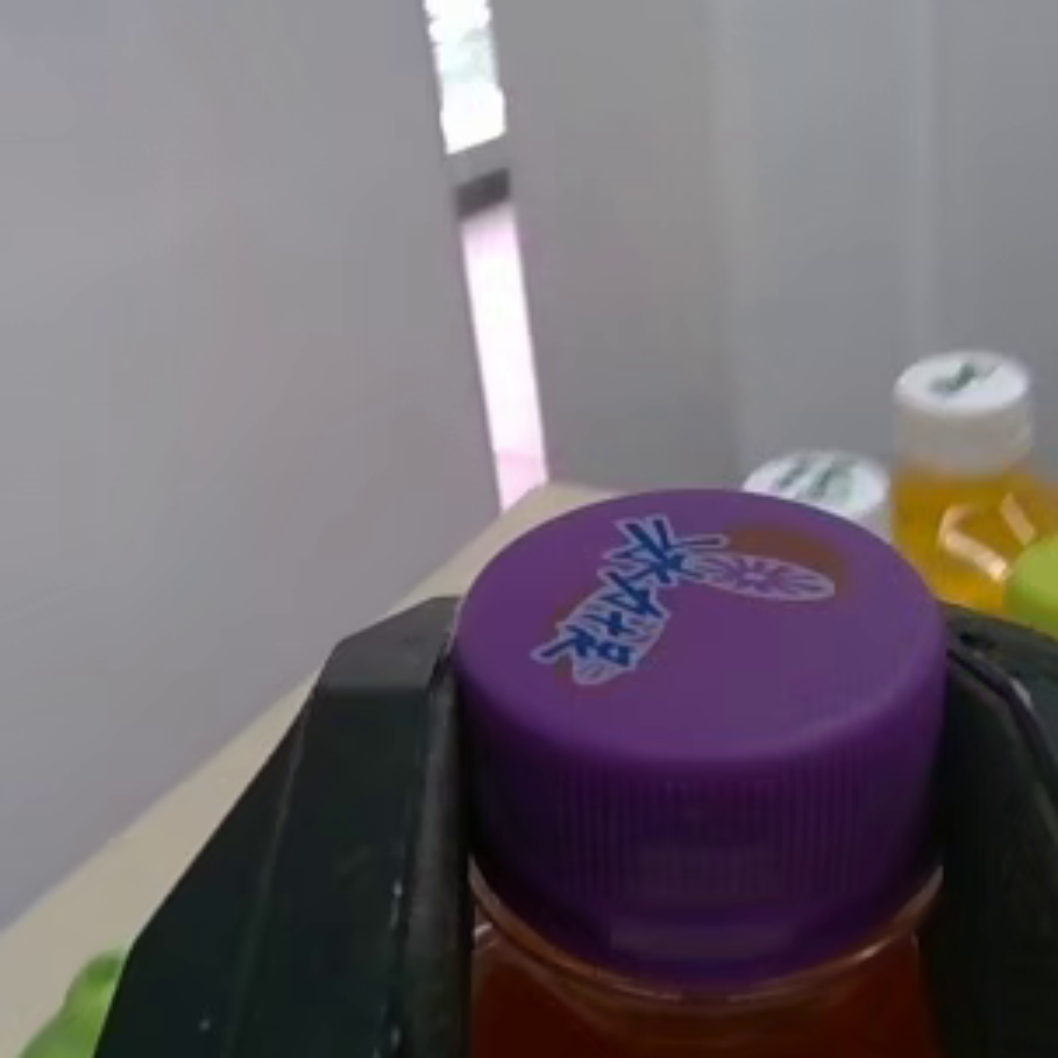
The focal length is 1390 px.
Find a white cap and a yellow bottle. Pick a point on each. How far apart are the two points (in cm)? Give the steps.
White cap: at (961, 399), depth: about 29.3 cm
Yellow bottle: at (968, 504), depth: about 29.6 cm
Offset across the image: about 2.2 cm
Depth offset = 29.6 - 29.3 = 0.3 cm
Straight-line distance = sqrt(offset across the image^2 + depth offset^2) = sqrt(2.2^2 + 0.3^2) = 2.2 cm
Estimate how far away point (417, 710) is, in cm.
7.7
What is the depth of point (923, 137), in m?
1.104
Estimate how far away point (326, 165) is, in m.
0.902
